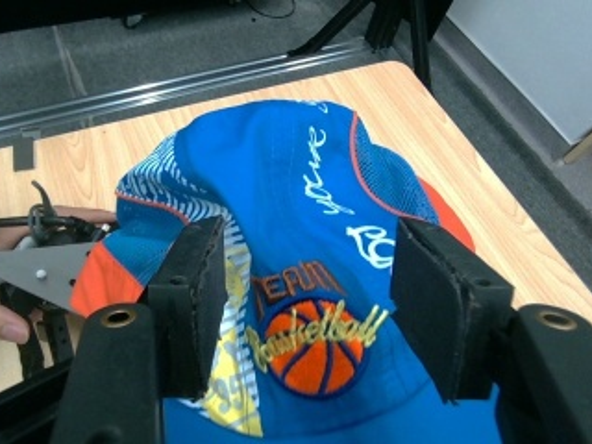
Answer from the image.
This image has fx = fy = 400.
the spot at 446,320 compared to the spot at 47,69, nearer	The spot at 446,320
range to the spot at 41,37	135 cm
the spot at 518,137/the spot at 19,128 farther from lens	The spot at 518,137
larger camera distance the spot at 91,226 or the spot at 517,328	The spot at 91,226
